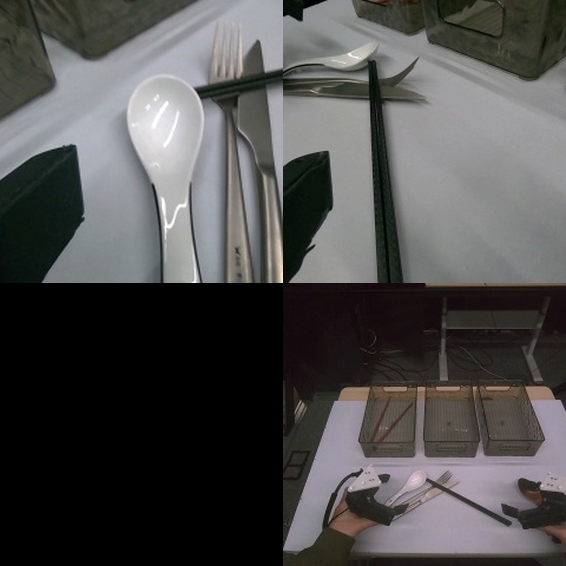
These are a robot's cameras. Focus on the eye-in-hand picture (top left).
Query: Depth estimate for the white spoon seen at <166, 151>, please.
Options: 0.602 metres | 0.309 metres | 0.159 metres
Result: 0.159 metres
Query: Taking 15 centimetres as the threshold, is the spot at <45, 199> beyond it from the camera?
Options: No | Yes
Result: No
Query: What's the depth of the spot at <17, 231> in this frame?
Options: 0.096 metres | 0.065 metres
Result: 0.065 metres
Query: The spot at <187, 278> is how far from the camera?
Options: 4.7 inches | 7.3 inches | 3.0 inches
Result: 4.7 inches
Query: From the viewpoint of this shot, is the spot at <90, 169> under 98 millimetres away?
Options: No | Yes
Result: No
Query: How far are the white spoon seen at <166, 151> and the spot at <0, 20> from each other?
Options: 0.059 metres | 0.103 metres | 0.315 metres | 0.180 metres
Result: 0.103 metres
